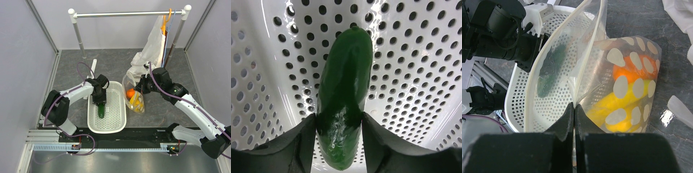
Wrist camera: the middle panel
**Question:** Estimate depth: the cucumber seen at (x=344, y=89).
**Answer:** around 11 cm

**Question:** Planning a pinch grasp: is the cucumber seen at (x=344, y=89) narrower than the 7 cm finger gap?
**Answer:** yes

